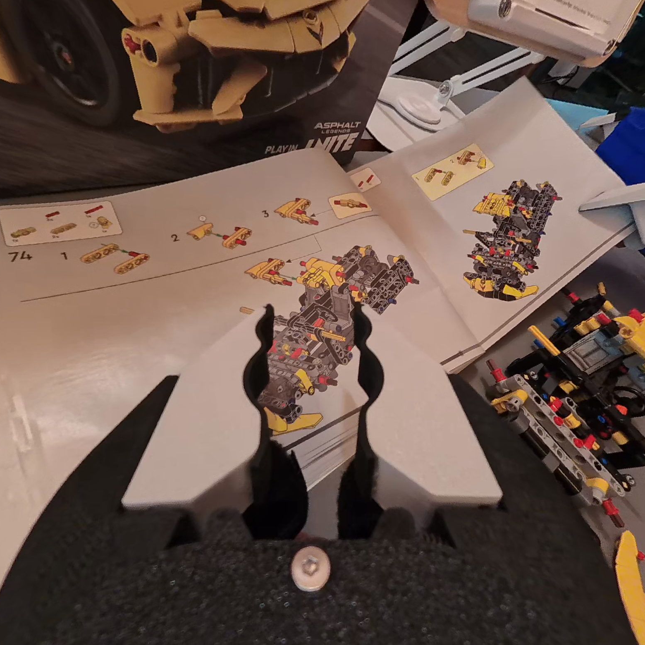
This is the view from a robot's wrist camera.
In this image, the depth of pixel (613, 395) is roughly 23.2 centimeters.
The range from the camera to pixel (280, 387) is 18.0 centimeters.
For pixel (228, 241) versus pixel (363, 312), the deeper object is pixel (228, 241).
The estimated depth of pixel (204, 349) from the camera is 17.7 centimeters.
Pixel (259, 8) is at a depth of 18.7 centimeters.
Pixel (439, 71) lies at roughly 277.0 centimeters from the camera.
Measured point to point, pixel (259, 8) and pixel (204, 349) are 18.6 centimeters apart.
